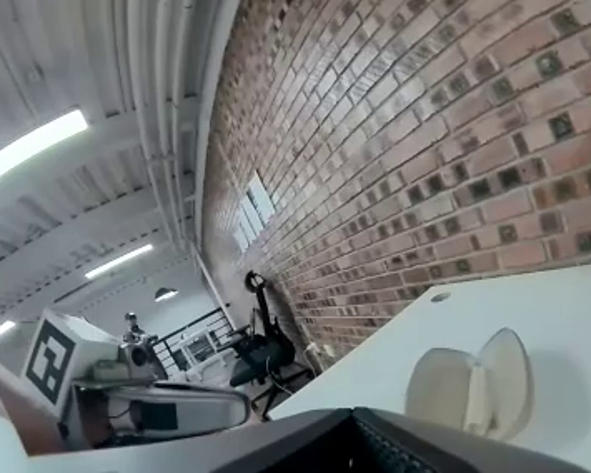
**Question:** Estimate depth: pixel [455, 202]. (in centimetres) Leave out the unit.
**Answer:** 56.6

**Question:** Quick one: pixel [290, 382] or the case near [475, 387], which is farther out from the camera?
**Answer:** pixel [290, 382]

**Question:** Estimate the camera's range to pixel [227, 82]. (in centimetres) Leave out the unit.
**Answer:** 156.0

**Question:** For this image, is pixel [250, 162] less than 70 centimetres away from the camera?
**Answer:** no

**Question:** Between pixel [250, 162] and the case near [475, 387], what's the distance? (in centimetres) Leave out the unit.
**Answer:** 162.8

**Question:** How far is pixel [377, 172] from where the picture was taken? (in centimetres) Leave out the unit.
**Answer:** 77.3

